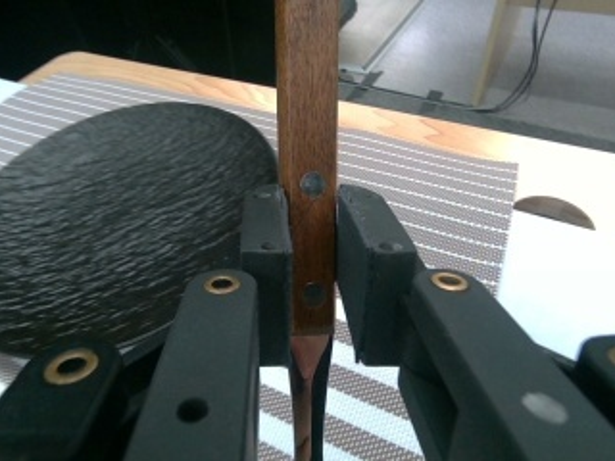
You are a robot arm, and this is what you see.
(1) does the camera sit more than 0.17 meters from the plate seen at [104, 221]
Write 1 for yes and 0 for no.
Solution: 1
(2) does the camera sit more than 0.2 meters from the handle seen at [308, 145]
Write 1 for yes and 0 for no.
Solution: 0
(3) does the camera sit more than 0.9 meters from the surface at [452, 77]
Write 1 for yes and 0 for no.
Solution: 1
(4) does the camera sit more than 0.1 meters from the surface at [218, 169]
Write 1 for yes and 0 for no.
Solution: 1
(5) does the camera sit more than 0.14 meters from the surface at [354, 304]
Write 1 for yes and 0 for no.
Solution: 0
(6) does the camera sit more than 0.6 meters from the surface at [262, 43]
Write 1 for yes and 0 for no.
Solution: 1
